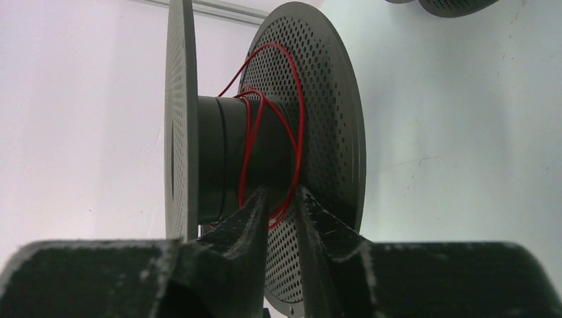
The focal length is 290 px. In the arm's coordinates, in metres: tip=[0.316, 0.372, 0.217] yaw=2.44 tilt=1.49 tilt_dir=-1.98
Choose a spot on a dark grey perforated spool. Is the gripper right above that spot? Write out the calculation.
Dark grey perforated spool: at (295, 26)
Going straight down, the gripper lands at: (556, 213)
Error right in the image ≈ 0.027 m (measured parallel to the ground, though from here the point appears left of the landing spot)
Error up in the image ≈ 0.089 m
Image right, in the arm's axes = (cos(yaw), sin(yaw)) = (cos(2.44), sin(2.44)) = (-0.764, 0.645)
Image up, in the arm's axes = (-sin(yaw), cos(yaw)) = (-0.645, -0.764)
Move = error right * image right + error up * image up = 0.027 * (-0.764, 0.645) + 0.089 * (-0.645, -0.764) = (-0.078, -0.051) m
New position = tip + move = (0.316, 0.372) + (-0.078, -0.051) = (0.238, 0.321) m
Distance to move = sqrt((-0.078)^2 + (-0.051)^2) = 0.093 m
Lined up (within 0.02 m)? 0.093 >= 0.02, so no
